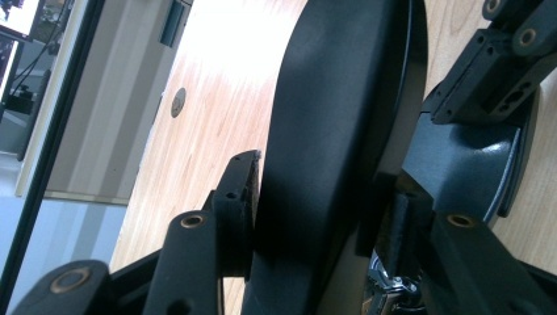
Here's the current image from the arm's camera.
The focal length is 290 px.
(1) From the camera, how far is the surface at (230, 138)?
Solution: It's roughly 31.2 cm from the lens.
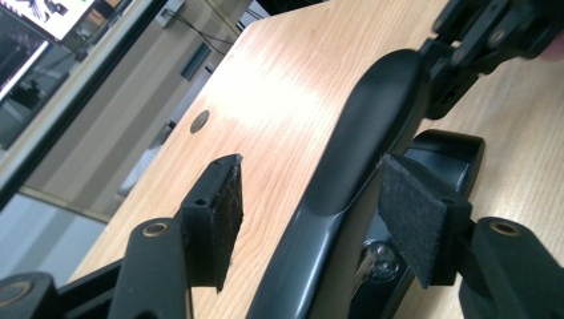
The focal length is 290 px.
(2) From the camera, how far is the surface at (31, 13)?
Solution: It's roughly 140.4 cm from the lens.
